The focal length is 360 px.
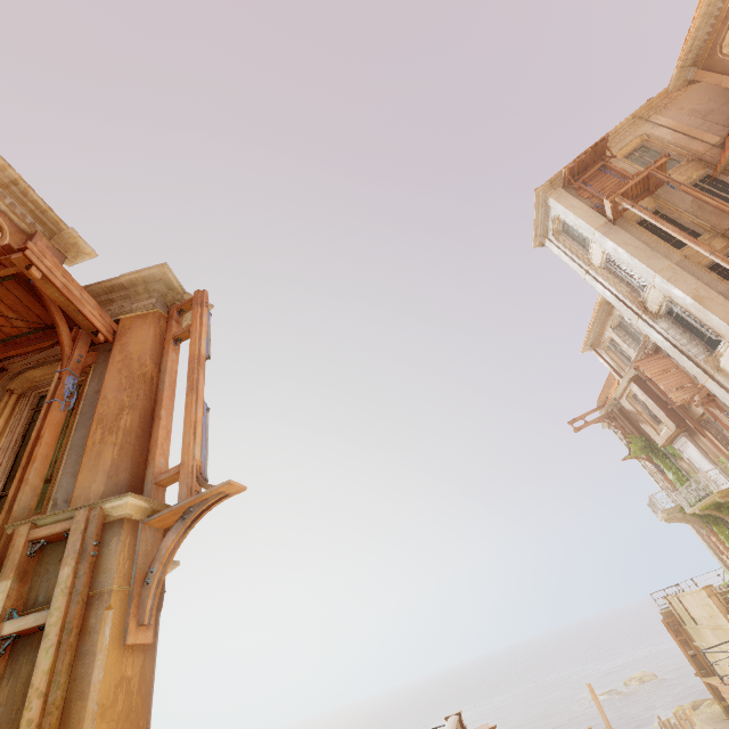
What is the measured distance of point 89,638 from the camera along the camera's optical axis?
3.46m

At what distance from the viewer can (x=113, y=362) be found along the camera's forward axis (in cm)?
606

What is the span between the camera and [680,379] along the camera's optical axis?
20.8 meters

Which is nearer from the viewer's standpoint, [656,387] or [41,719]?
[41,719]

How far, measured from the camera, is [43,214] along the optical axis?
9078 mm

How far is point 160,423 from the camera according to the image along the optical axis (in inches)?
209

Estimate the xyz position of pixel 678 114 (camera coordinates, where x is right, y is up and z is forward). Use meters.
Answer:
(15.30, 12.19, 17.77)

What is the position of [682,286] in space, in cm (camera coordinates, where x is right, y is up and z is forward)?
(1270, 311, 1454)

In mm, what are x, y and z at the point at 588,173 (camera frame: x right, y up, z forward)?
(11696, 9970, 19047)

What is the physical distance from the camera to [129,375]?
5852mm

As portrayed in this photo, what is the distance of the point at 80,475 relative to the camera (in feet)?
15.5

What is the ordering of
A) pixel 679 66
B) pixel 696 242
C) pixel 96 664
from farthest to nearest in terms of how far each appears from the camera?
1. pixel 679 66
2. pixel 696 242
3. pixel 96 664

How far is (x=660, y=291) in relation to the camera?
15641 millimetres

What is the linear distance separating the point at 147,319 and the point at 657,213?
2119 centimetres

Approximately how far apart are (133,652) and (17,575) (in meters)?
1.42

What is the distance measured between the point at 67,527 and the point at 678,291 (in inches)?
774

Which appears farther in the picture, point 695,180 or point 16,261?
point 695,180

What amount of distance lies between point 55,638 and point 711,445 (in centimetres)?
2848

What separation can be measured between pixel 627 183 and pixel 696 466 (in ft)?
58.8

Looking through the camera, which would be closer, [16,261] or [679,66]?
[16,261]

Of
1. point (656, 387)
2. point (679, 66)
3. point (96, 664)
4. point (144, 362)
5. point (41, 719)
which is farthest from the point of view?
point (656, 387)

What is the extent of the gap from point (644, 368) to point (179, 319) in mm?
25026

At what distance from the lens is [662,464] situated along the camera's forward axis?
2503cm
